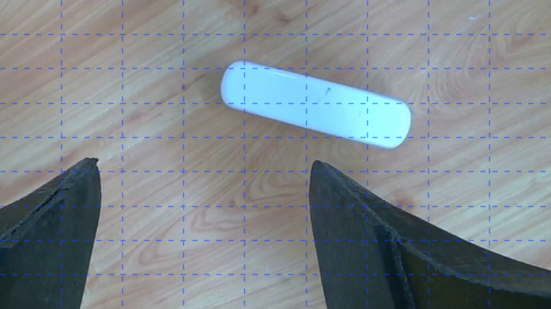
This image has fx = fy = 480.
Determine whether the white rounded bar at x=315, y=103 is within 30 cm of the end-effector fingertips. yes
